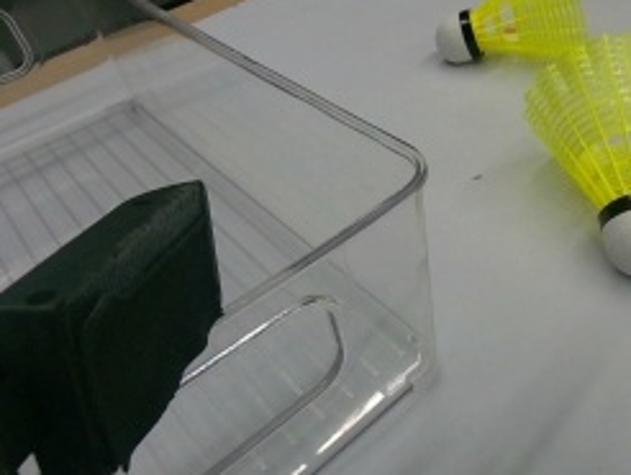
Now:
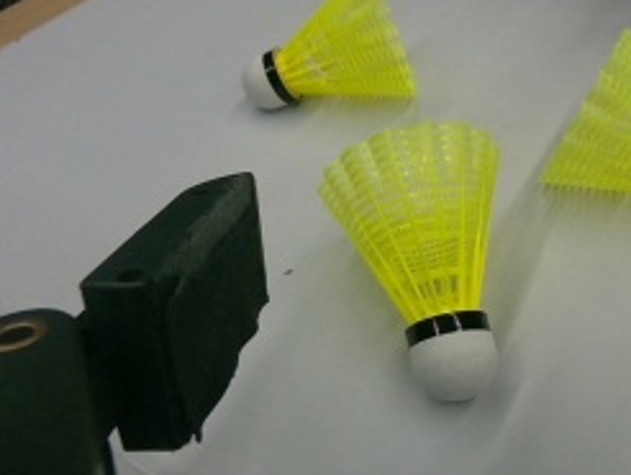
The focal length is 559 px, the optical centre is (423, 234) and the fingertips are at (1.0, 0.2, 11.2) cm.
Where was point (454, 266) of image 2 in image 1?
out of view
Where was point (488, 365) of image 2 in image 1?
out of view
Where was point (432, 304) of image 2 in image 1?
[630, 184]
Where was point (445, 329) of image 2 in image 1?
out of view
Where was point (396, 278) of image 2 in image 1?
[598, 163]
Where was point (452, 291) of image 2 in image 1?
out of view
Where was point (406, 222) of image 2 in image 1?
[613, 113]
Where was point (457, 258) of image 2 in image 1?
out of view
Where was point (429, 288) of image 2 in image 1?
[629, 172]
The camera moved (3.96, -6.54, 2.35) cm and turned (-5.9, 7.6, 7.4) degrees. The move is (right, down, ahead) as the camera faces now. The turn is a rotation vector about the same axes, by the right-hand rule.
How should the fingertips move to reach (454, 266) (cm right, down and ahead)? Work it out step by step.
Same point in image 1: out of view, so can't triangulate
Depth by eye ≈ 17.5 cm
Right of the camera = (x - centre x) * depth / focal length = (454 - 423) * 17.5 / 559 = 1.0 cm
Down from the camera = (y - centre y) * depth / focal length = (266 - 234) * 17.5 / 559 = 1.0 cm
Offset = (right, down, depth) - fingertips = (1.0, 1.0, 17.5) - (1.0, 0.2, 11.2) = (0.0, 0.8, 6.3) cm
Would the fingertips close on that exact spot? no
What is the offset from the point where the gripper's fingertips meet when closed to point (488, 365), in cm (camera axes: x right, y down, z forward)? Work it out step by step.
Same point in image 1: out of view, so can't triangulate
Depth by eye ≈ 17.3 cm
Right of the camera = (x - centre x) * depth / focal length = (488 - 423) * 17.3 / 559 = 2.0 cm
Down from the camera = (y - centre y) * depth / focal length = (365 - 234) * 17.3 / 559 = 4.1 cm
Offset = (right, down, depth) - fingertips = (2.0, 4.1, 17.3) - (1.0, 0.2, 11.2) = (1.0, 3.9, 6.1) cm
Would the fingertips close on that exact spot? no
